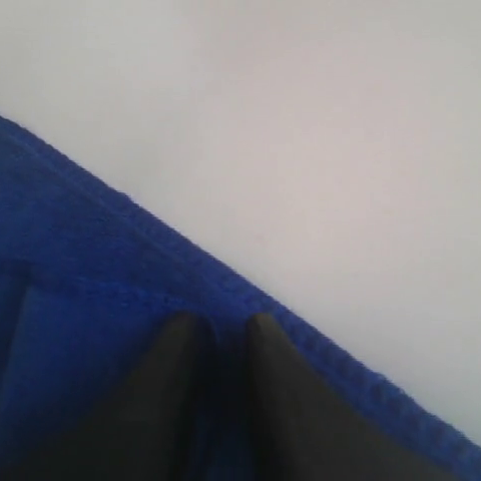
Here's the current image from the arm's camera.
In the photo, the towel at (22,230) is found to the left of the gripper.
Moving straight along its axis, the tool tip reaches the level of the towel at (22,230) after 2.1 inches.
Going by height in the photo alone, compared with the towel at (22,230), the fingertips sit lower.
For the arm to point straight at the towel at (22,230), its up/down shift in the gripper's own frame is 0.4 inches up.
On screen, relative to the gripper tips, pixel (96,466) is lower.
